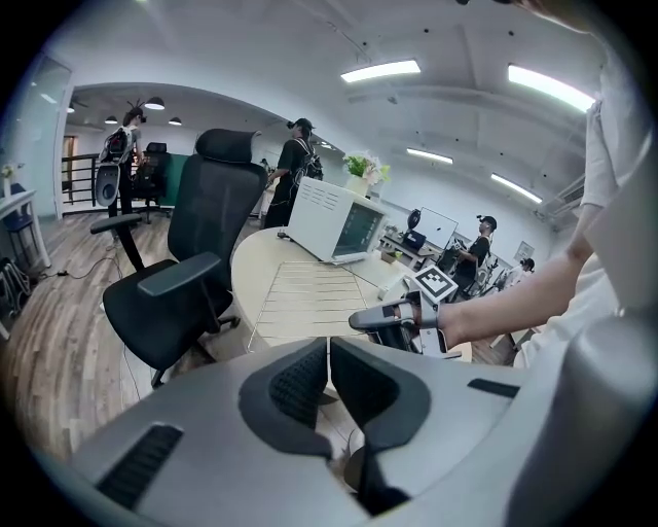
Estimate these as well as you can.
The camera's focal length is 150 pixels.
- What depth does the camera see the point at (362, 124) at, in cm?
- The point at (362, 124) sits about 327.6 centimeters away.
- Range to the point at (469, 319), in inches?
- Somewhere near 7.5 inches.
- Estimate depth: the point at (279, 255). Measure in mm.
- About 520 millimeters from the camera.
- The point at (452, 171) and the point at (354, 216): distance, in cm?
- Best guess: 492.1 centimeters.
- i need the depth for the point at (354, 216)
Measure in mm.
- About 827 millimeters.
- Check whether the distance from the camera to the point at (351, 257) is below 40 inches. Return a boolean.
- true
